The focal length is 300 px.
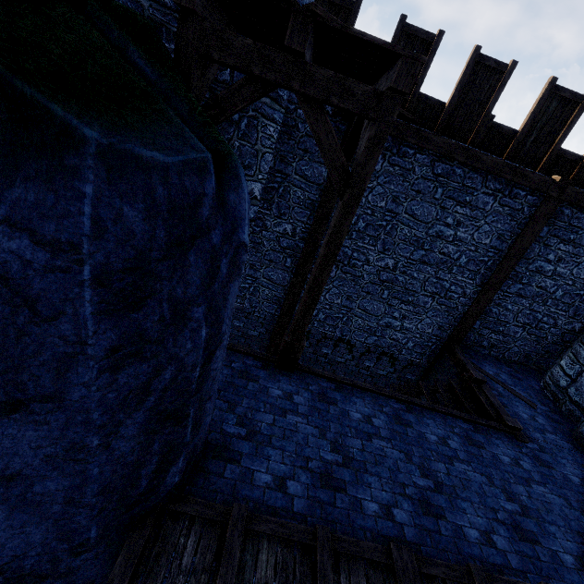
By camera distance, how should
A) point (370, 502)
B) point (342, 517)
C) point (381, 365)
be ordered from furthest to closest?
point (381, 365), point (370, 502), point (342, 517)

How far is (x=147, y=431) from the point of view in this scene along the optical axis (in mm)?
2900

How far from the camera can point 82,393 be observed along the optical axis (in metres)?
2.43

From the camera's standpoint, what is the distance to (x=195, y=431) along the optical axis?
11.2 feet

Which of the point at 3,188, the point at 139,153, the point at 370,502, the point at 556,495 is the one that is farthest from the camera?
the point at 556,495

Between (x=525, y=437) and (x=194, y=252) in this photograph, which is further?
(x=525, y=437)

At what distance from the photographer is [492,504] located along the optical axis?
15.1 feet

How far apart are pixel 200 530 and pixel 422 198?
25.7ft

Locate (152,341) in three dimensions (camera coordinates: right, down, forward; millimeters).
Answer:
(-1306, 461, 2754)

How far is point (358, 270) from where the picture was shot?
842cm

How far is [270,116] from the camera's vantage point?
18.7 feet

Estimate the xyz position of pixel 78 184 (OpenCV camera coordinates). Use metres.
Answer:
(-1.55, -0.78, 2.13)

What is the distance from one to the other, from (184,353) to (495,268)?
337 inches

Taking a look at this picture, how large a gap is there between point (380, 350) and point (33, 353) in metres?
8.90

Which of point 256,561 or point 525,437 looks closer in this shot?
point 256,561

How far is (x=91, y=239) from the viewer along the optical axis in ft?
7.37

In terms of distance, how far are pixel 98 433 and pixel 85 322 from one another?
1019mm

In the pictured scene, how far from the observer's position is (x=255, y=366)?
5581 millimetres

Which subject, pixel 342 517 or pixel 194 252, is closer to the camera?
pixel 194 252

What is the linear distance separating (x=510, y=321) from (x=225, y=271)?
915 cm

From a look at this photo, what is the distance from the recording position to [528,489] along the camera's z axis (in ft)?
16.8

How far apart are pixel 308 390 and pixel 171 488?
277 cm

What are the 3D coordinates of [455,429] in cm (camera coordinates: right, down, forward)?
(321, 270, 584)
